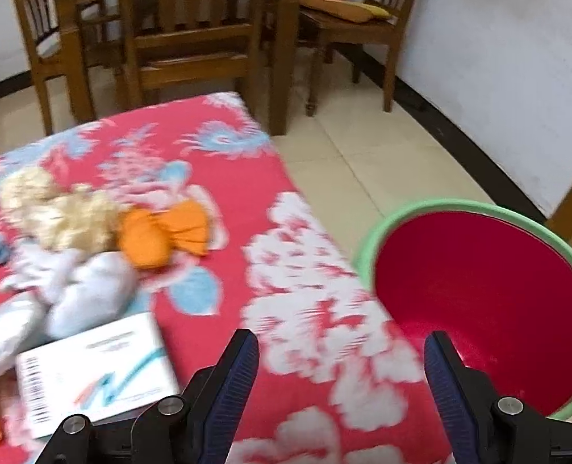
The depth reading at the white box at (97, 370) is 15.2 centimetres.
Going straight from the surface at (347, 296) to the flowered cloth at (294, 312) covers 3.5 centimetres.
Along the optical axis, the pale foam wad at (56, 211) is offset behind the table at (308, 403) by 2.6 centimetres.
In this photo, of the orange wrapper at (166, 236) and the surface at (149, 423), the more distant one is the orange wrapper at (166, 236).
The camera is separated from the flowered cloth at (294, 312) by 20.8 centimetres.
